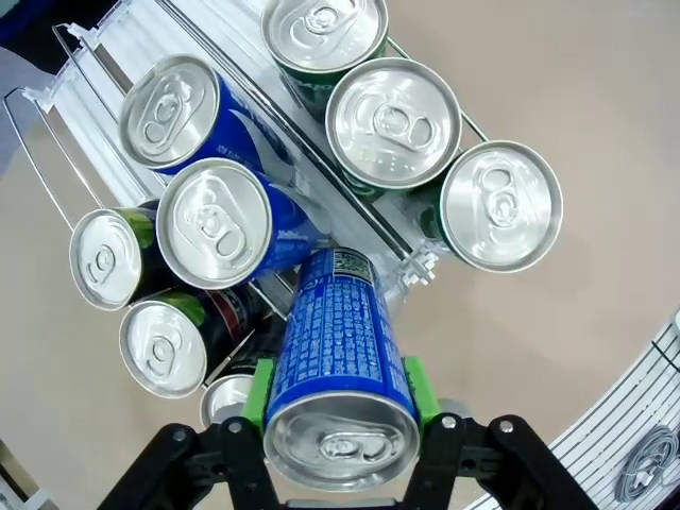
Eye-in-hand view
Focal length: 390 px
Is the blue beverage can located at 337,362 nearer the camera than the point at 611,350 is?
(A) Yes (B) No
(A) Yes

Is the point at 300,454 nearer the camera than the dispenser located at 227,43 is?
(A) No (B) Yes
(B) Yes

Is the point at 20,372 nearer the camera than the point at 488,451 is?
(A) No (B) Yes
(A) No

Is the point at 635,440 nearer the camera than the point at 166,291 is?
(A) No (B) Yes
(A) No

Tell me the distance from the viewpoint to the point at 124,56.
(A) 27.2 cm (B) 38.3 cm
(A) 27.2 cm

Estimate the true distance between the blue beverage can located at 337,362 and the point at 166,291.
(A) 12.0 cm (B) 19.3 cm
(A) 12.0 cm

Let me check the distance from the point at 124,56 to the dispenser located at 227,43.
(A) 5.4 cm (B) 20.2 cm (C) 10.4 cm (D) 39.0 cm
(C) 10.4 cm

